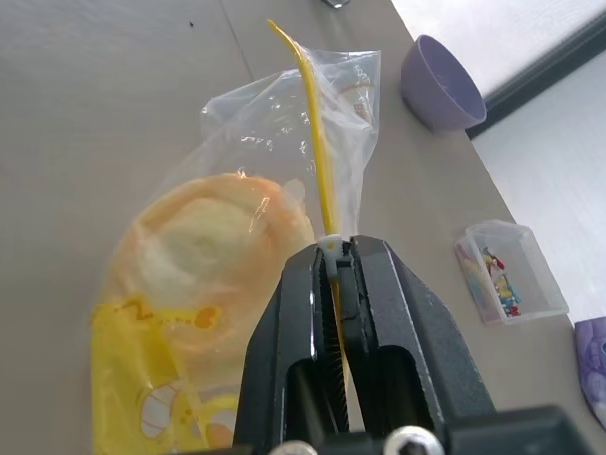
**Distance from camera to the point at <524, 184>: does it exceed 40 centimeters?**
Yes.

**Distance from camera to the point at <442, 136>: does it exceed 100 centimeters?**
No.

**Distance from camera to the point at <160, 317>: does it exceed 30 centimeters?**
No.

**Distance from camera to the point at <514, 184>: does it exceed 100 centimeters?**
No.

